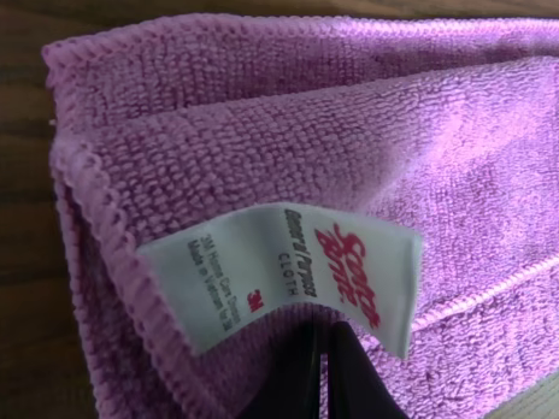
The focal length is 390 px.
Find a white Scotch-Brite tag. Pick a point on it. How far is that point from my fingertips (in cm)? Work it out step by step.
Where the fingertips would meet: pixel (317, 341), depth: about 9.5 cm
White Scotch-Brite tag: pixel (278, 254), depth: about 8.2 cm
Ahead = object depth - fingertip depth = 8.2 - 9.5 = -1.3 cm
Right of the fingertips: about -0.8 cm
Down from the fingertips: about -2.3 cm
Total distance = sqrt(ahead^2 + right^2 + down^2) = sqrt((-1.3)^2 + (-0.8)^2 + (-2.3)^2) = 2.8 cm
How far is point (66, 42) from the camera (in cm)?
7.0
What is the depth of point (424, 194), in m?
0.110
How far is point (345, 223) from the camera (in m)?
0.070
